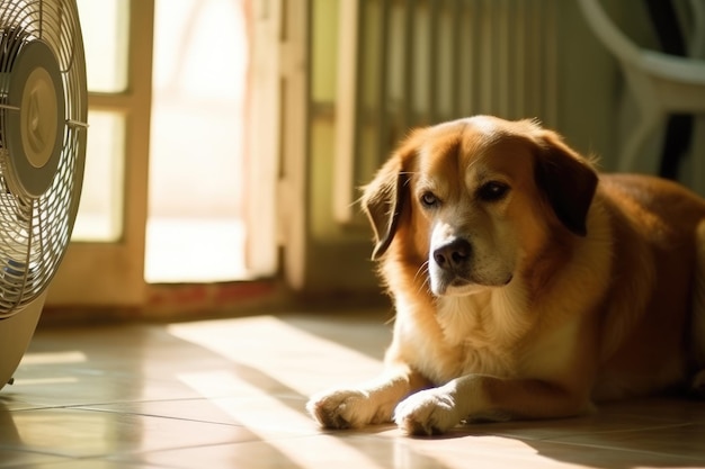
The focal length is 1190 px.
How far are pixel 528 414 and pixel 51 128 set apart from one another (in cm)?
100

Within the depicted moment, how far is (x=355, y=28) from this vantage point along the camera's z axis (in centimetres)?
442

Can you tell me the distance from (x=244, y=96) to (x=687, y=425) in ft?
9.22

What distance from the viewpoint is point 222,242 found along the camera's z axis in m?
6.59

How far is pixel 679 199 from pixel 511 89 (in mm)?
2113

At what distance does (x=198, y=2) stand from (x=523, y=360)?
17.4 ft

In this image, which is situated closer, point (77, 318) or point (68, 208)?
point (68, 208)

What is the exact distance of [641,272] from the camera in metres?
2.47

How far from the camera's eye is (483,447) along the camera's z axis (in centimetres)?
186

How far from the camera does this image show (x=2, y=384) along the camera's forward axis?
86.4 inches

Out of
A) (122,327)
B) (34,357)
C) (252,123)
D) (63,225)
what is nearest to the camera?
(63,225)

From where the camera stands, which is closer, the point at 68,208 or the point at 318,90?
the point at 68,208

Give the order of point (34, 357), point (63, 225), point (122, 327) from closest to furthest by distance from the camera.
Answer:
point (63, 225), point (34, 357), point (122, 327)

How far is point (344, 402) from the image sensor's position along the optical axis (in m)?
2.04

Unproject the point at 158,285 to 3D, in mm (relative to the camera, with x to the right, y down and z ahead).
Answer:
(-652, 170, 3990)

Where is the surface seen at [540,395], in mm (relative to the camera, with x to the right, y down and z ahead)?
(346, 297, 2193)

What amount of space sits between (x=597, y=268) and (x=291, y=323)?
1758 mm

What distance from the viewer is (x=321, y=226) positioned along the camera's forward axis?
4.56 meters

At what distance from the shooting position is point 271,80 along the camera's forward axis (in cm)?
444

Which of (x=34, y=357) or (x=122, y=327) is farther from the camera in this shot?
(x=122, y=327)

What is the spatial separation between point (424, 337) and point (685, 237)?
709 millimetres

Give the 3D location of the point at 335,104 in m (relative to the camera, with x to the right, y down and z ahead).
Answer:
(-0.07, -0.50, 4.55)

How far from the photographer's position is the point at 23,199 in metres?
2.00
